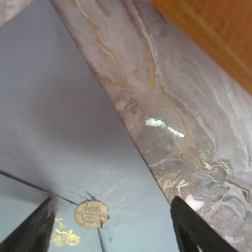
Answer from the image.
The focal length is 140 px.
* **est. distance the surface at (52, 9) to the gold seal near (91, 214):** 11.9 centimeters
* **closer to camera (the gold seal near (91, 214) vs the surface at (4, 87)):** The surface at (4, 87)
* **the surface at (82, 65) ↔ the surface at (132, 207) distance:** 10.1 centimeters
* **distance from the surface at (110, 47) to the surface at (4, 87):** 5.5 centimeters
* **direct distance the surface at (37, 78)–the surface at (72, 59):** 1.9 centimeters
* **viewer distance to the surface at (110, 47):** 6.9 centimeters
